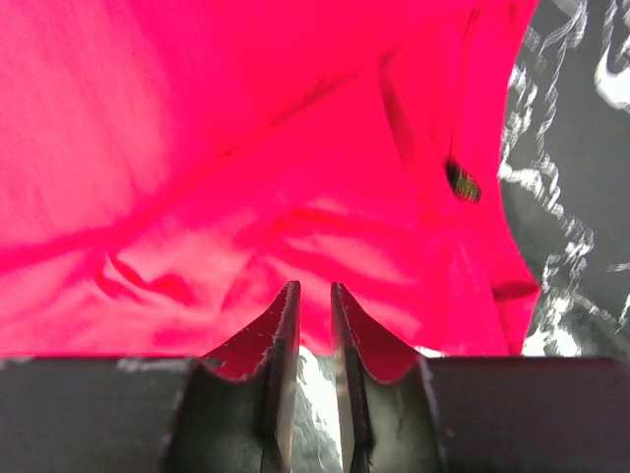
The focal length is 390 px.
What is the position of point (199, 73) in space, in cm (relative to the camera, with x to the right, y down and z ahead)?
(-5.6, -7.9, 18.0)

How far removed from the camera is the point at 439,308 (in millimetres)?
212

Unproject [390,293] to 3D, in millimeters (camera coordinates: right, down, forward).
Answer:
(40, 29, 216)

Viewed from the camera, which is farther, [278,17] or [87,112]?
[87,112]

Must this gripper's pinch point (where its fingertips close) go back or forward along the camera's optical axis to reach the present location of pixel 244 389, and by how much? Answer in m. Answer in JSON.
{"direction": "back", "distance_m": 0.089}

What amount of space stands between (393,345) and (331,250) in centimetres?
12.2

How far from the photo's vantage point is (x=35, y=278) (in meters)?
0.229

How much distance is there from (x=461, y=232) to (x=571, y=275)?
0.084 metres

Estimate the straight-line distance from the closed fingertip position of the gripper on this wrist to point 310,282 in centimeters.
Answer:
6.4

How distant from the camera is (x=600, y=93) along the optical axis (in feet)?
0.575

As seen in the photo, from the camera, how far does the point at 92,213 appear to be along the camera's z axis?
8.29 inches

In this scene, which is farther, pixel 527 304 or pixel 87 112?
pixel 527 304

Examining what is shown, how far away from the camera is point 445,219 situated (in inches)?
7.33

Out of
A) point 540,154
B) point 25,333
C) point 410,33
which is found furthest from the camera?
point 25,333

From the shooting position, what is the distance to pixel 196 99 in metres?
0.185

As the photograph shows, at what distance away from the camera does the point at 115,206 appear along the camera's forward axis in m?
0.209

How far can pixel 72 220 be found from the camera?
21.3 cm

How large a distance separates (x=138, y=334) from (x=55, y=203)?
0.091 m

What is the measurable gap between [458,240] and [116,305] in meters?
0.197

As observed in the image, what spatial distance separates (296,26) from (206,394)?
0.552 feet

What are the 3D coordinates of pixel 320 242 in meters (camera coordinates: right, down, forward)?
(0.001, 0.001, 0.204)

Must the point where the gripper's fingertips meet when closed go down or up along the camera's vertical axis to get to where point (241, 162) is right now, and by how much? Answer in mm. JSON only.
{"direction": "up", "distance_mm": 58}

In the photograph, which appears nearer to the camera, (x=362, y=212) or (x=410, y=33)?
(x=410, y=33)

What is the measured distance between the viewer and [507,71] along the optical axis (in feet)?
0.561

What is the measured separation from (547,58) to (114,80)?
0.201 metres

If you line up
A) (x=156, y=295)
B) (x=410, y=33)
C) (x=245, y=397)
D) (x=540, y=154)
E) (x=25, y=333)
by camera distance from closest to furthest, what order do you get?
(x=245, y=397), (x=410, y=33), (x=540, y=154), (x=156, y=295), (x=25, y=333)

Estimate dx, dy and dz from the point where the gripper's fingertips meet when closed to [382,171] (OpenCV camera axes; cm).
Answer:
(3.2, -5.3, 3.7)
